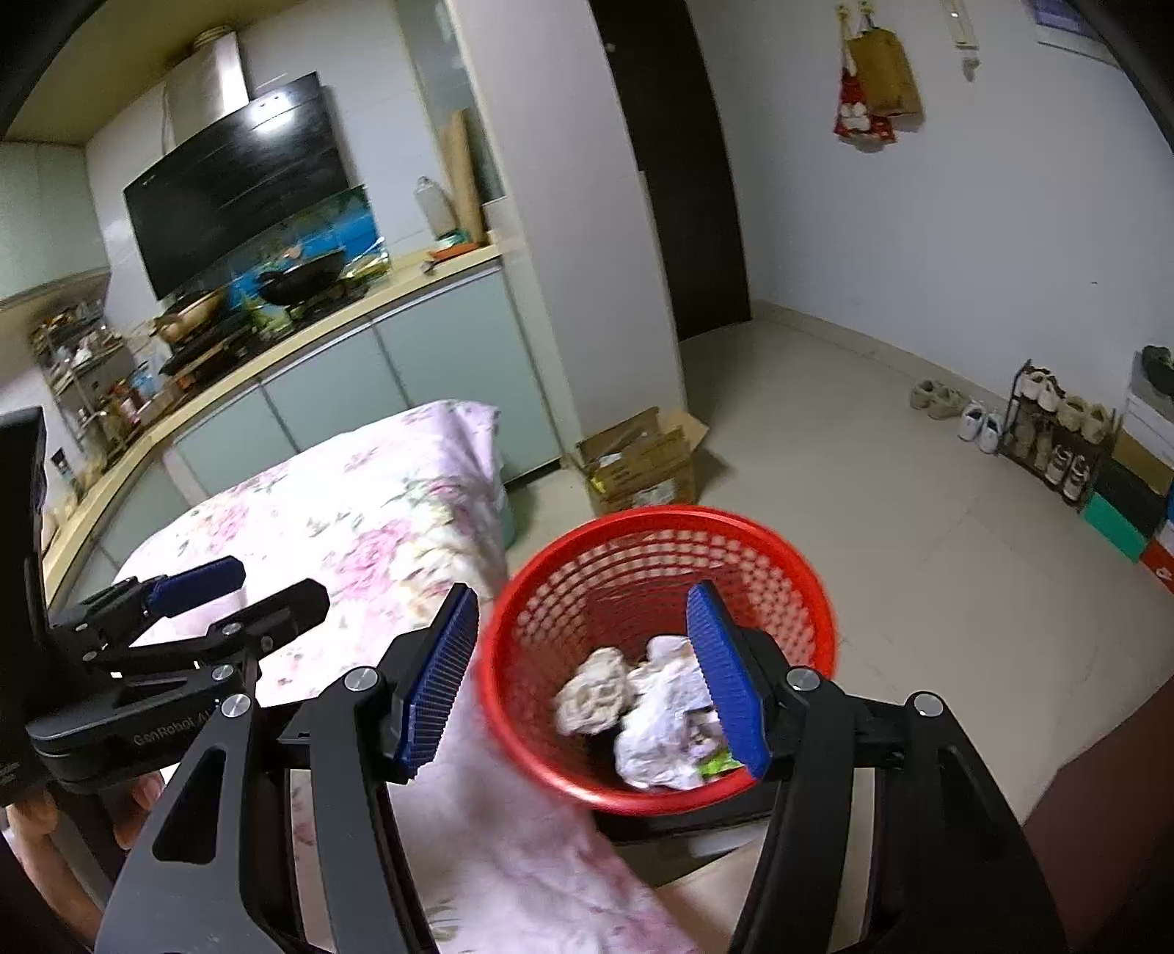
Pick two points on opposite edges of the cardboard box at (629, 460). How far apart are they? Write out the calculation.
True size ≈ 29.7 cm
Edge pixels: (579, 467), (693, 452)
Size in pixels = √((693 - 579)² + (467 - 452)²) = 115 px
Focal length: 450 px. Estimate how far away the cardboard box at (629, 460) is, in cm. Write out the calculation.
Distance = focal length · true size / size in pixels = 450 · 29.7 / 115 = 116.2 cm
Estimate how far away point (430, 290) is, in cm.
107.1
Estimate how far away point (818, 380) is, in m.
1.605
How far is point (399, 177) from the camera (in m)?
1.274
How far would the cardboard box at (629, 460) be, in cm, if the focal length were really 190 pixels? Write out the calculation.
Distance = focal length · true size / size in pixels = 190 · 29.7 / 115 = 49.1 cm
